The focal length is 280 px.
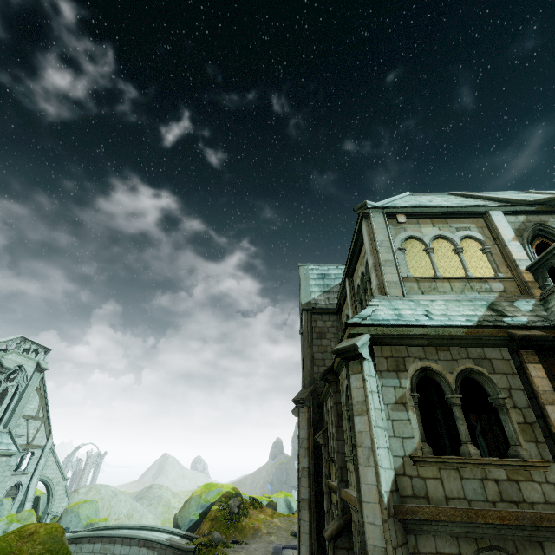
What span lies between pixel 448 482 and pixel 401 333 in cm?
298

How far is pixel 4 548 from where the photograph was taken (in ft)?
34.2

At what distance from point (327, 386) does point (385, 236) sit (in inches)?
258

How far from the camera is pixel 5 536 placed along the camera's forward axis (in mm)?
10914

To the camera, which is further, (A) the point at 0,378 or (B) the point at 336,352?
(A) the point at 0,378

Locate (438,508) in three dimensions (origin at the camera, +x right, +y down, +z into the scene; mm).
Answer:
(2910, 4180, 5020)

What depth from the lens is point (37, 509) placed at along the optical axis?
1181 inches

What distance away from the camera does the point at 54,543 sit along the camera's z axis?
1130 cm

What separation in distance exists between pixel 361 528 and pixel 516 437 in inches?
147

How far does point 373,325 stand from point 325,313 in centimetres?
1158

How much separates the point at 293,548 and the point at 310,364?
642 inches

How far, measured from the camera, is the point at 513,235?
9.80 meters

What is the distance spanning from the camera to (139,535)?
21250 millimetres

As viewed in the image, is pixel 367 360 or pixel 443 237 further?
pixel 443 237

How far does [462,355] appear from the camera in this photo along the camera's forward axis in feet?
22.1

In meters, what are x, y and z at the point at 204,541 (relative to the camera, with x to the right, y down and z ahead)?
(-5.54, 19.95, 20.97)

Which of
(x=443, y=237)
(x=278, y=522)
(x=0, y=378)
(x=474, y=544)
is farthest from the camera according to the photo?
(x=278, y=522)

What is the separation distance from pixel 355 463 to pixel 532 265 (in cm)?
828

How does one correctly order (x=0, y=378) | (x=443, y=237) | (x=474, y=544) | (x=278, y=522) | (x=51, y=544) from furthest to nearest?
(x=278, y=522)
(x=0, y=378)
(x=51, y=544)
(x=443, y=237)
(x=474, y=544)

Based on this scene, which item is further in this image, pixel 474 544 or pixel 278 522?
pixel 278 522

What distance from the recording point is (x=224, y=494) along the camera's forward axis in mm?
29016

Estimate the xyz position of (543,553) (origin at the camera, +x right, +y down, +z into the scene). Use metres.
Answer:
(4.60, 4.78, 4.80)

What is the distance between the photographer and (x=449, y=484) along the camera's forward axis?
212 inches
